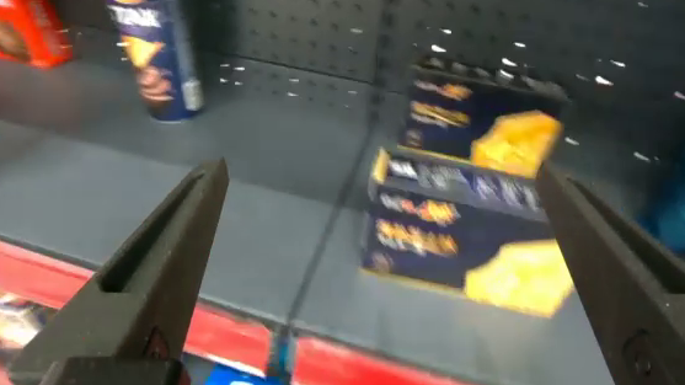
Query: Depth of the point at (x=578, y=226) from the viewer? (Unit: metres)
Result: 0.099
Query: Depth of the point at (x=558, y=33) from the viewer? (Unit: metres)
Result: 0.404
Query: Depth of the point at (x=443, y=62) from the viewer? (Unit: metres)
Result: 0.437
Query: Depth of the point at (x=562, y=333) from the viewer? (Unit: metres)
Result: 0.327
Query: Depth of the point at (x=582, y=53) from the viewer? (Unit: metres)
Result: 0.412
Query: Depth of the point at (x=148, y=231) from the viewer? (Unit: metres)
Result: 0.090
